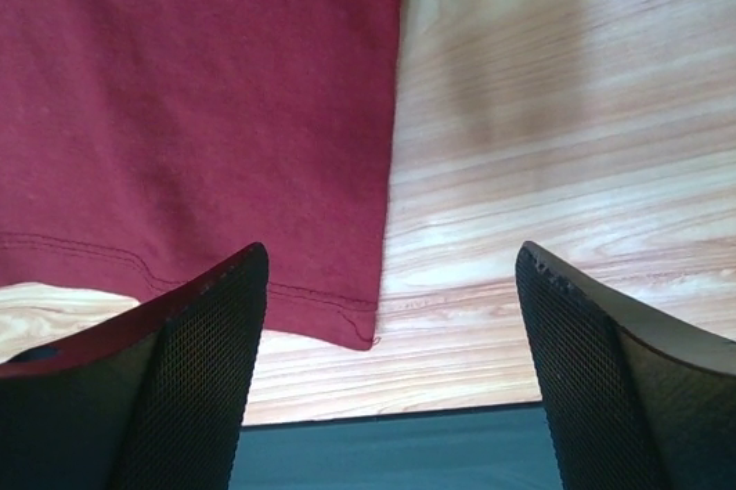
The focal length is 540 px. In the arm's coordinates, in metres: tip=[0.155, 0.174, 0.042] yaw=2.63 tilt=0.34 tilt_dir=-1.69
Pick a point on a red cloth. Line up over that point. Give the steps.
Red cloth: at (180, 24)
Where the gripper would land: (407, 201)
Offset right in the picture: about -0.065 m
Offset up in the picture: about 0.056 m
Picture right, in the arm's axes = (cos(yaw), sin(yaw)) = (cos(2.63), sin(2.63)) = (-0.872, 0.490)
Picture up, in the arm's axes = (-sin(yaw), cos(yaw)) = (-0.490, -0.872)
Move = offset right * picture right + offset up * picture up = -0.065 * (-0.872, 0.490) + 0.056 * (-0.490, -0.872) = (0.029, -0.081) m
Target = tip + move = (0.155, 0.174) + (0.029, -0.081) = (0.184, 0.093) m
Distance to move = sqrt(0.029^2 + (-0.081)^2) = 0.086 m
Lined up to begin with (within 0.02 m)? 0.086 >= 0.02, so no
